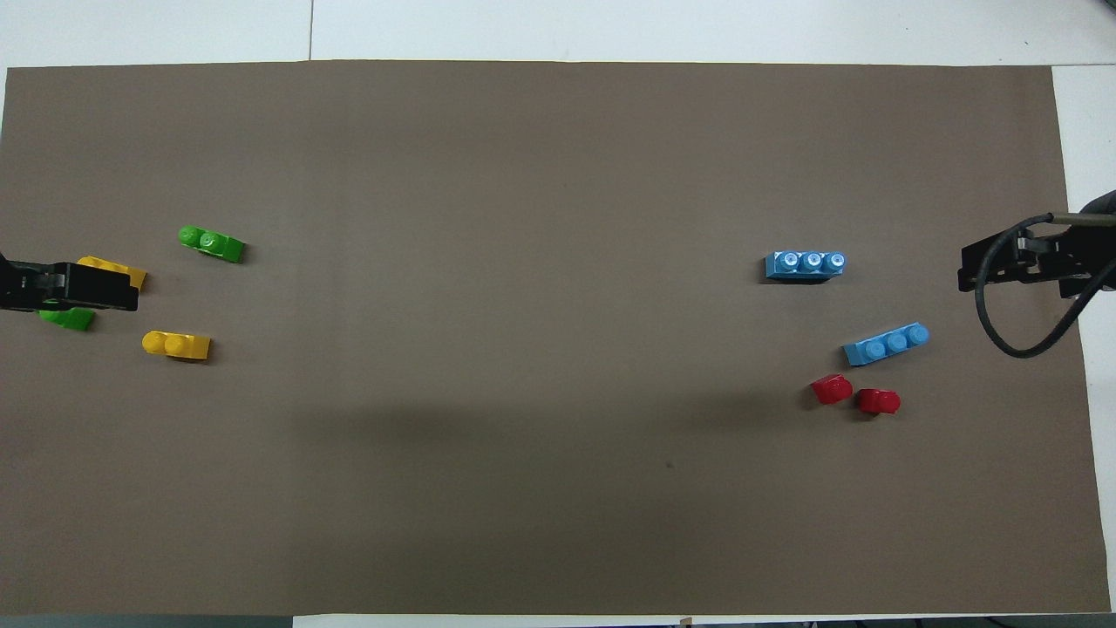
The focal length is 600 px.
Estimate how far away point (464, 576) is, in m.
0.817
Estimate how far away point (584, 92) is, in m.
0.893
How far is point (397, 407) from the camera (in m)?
0.847
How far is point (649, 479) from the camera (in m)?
0.839
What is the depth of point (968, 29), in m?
0.914
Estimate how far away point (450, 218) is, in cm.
87.9
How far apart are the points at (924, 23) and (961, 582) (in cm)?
81.7
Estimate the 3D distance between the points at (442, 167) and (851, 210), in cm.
60.5
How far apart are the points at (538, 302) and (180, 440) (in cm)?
53.8
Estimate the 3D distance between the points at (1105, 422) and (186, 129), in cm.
139.0
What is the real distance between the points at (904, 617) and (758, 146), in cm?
68.6
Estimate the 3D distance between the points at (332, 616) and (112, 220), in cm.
65.4
